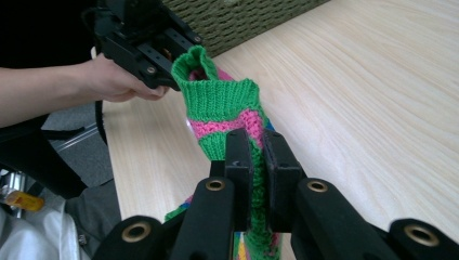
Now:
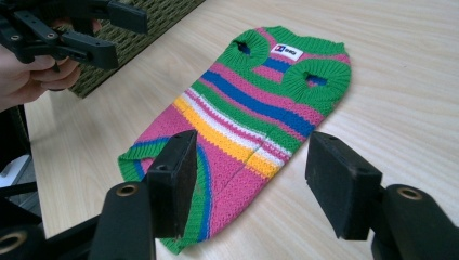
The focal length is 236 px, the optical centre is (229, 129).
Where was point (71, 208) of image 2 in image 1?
[149, 198]
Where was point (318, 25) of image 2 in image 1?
[432, 83]
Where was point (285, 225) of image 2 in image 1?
out of view
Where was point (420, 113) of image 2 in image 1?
out of view
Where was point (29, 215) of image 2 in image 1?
[71, 172]
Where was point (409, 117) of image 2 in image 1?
out of view
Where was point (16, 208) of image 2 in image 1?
[63, 164]
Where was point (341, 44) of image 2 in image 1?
out of view
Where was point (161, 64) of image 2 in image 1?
[250, 72]
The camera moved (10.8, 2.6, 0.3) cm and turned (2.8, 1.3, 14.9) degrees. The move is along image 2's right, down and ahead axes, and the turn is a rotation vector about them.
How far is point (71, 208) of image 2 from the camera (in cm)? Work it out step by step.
In image 1: (149, 198)
Lens distortion: small
Without the rotation = (149, 198) rotated by (-2.8, -1.3, -14.9) degrees = (164, 231)
Disparity in x = 164 - 71 = 93 px
Pixels from centre = 164 - 229 = -65 px
Depth = (focal length * move right - pixels from centre * move ahead) / disparity = (236 * 10.8 - (-65) * 0.3) / 93 = (2548.8 - (-19.5)) / 93 = 2568.3 / 93 = 27.6 cm
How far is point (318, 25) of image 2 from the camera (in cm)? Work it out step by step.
In image 1: (432, 83)
Lens distortion: small
Without the rotation = (432, 83) rotated by (-2.8, -1.3, -14.9) degrees = (404, 47)
Disparity in x = 404 - 318 = 86 px
Pixels from centre = 404 - 229 = 175 px
Depth = (focal length * move right - pixels from centre * move ahead) / disparity = (236 * 10.8 - 175 * 0.3) / 86 = (2548.8 - 52.5) / 86 = 2496.3 / 86 = 29.0 cm
